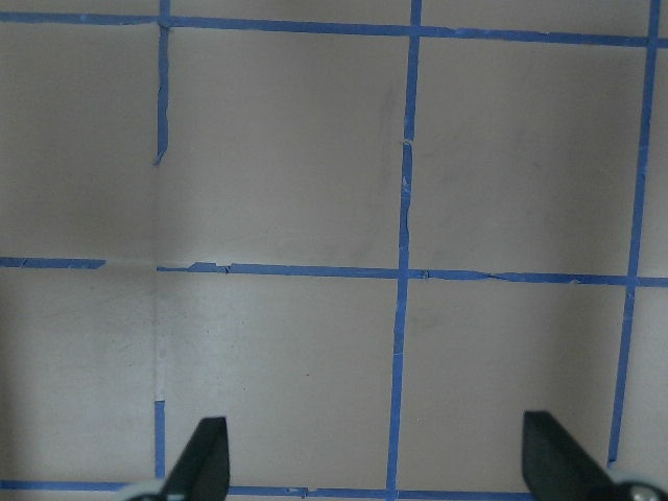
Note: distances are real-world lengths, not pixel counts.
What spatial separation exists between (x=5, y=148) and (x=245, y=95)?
24.4 cm

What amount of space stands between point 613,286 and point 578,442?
0.17 m

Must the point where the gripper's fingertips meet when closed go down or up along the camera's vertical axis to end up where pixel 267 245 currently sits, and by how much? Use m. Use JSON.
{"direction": "up", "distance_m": 0.062}

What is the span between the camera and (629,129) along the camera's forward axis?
0.49 m

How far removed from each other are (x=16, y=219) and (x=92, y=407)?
208 millimetres

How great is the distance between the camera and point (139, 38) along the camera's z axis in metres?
0.47

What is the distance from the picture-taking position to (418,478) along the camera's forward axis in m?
0.52

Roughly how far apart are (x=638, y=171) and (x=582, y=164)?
0.06 m

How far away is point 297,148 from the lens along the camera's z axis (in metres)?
0.48

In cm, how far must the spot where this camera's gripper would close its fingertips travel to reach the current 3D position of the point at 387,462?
39.7

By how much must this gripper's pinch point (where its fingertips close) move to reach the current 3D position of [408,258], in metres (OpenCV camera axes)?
(0.059, -0.049, 0.335)

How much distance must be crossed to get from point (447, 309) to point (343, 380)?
0.13 metres

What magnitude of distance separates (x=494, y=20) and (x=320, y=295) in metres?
0.32

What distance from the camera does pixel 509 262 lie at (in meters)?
0.50

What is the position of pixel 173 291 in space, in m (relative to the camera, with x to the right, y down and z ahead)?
(-0.170, 0.045, 0.494)

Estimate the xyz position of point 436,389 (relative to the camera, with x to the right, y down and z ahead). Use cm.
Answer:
(10.2, 15.0, 50.9)

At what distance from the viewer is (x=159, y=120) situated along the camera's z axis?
477mm

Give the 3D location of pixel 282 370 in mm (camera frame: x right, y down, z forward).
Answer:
(-60, 128, 504)

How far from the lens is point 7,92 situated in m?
0.47

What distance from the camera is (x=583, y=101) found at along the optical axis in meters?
0.48

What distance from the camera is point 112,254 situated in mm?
489

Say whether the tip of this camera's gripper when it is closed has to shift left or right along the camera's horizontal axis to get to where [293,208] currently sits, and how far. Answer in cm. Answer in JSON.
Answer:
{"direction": "left", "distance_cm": 5.8}
